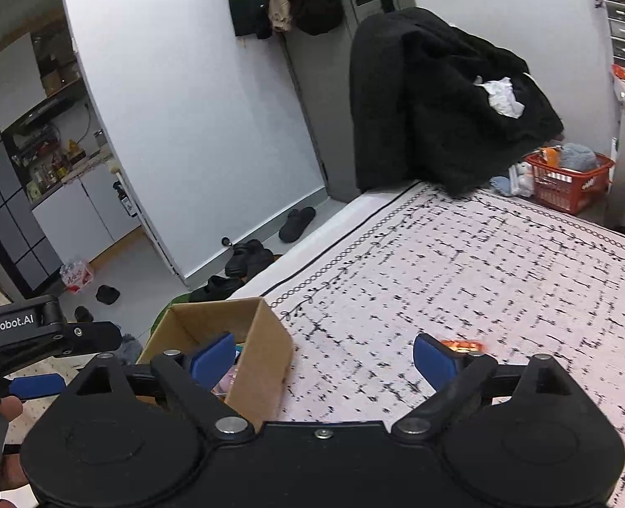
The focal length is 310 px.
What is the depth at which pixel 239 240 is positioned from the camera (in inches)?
58.80

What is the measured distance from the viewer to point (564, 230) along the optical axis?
35.2 cm

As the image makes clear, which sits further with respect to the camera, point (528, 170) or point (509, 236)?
point (528, 170)

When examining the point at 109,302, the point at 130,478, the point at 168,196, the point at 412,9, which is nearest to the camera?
the point at 130,478

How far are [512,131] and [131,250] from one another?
2366 millimetres

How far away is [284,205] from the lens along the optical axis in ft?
5.250

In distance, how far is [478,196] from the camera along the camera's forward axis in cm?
48.5

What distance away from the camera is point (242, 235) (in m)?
1.503

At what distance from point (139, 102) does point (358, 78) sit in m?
0.960

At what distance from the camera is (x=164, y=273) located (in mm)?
1611

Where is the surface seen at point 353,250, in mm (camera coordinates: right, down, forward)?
(65, -6, 496)

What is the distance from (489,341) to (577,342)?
4.21 inches

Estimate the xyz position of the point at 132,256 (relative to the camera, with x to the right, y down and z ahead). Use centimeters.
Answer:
(-129.3, 1.0, 196.1)

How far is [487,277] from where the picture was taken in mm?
353

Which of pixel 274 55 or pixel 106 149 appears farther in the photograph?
pixel 106 149

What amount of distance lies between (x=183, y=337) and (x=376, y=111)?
49.1 centimetres

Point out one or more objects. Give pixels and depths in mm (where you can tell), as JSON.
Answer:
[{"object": "red basket", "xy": [572, 183], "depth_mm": 362}, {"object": "big table", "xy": [460, 278], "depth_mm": 371}, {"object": "small orange packet", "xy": [462, 345]}]

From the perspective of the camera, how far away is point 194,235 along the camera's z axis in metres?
1.349
